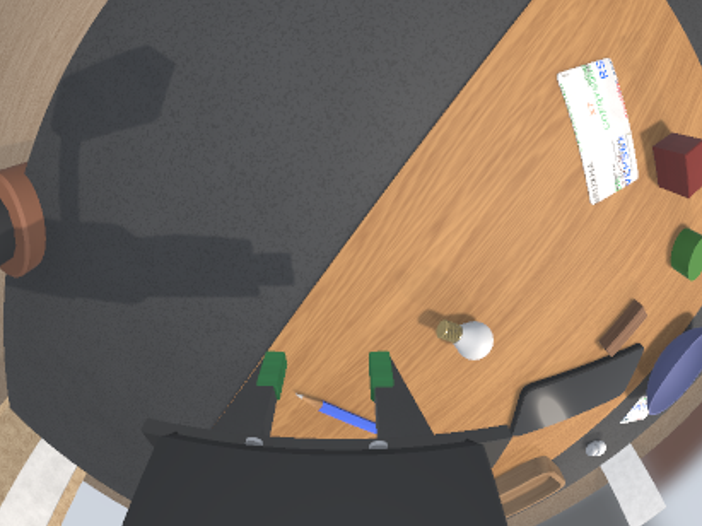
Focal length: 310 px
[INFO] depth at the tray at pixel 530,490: 33.0cm
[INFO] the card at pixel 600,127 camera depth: 13.9cm
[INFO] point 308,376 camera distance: 21.0cm
